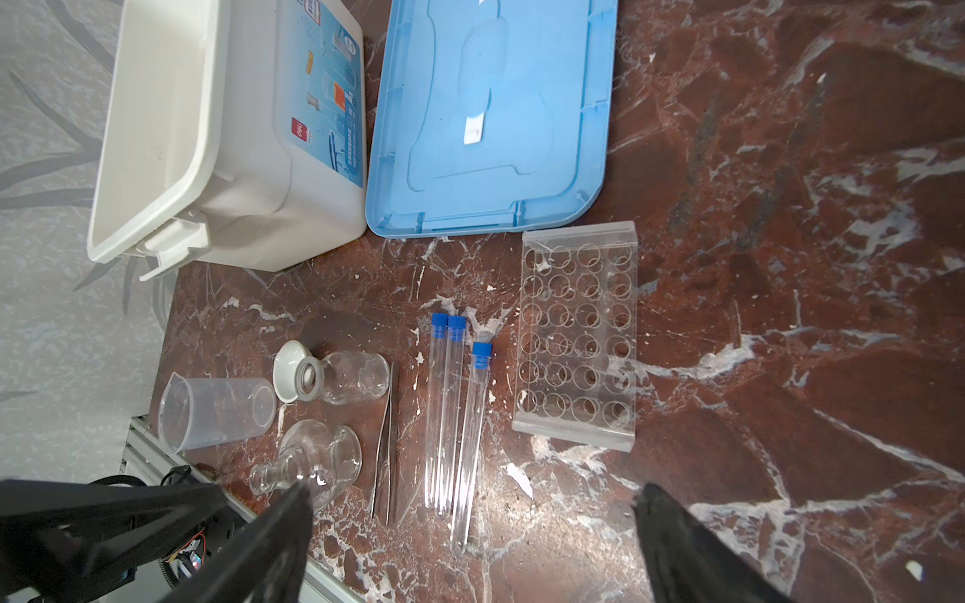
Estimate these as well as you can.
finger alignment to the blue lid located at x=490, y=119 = 0.9 inches right; 3.5 inches up
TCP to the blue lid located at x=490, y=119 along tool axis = 11.5 inches
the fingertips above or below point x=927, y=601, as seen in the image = above
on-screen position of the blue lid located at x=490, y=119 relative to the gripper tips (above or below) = above
